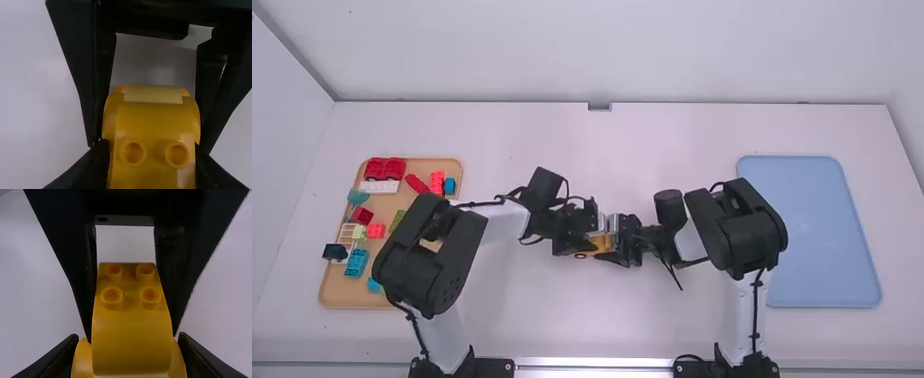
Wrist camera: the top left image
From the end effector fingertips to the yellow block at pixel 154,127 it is three centimetres.
